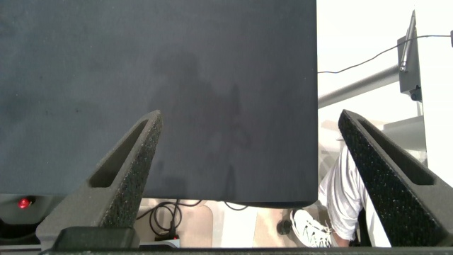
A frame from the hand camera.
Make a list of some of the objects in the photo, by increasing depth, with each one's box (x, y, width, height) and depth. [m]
1. white sneaker: [290, 210, 42, 38]; 1.009 m
2. black cable: [136, 200, 66, 37]; 1.028 m

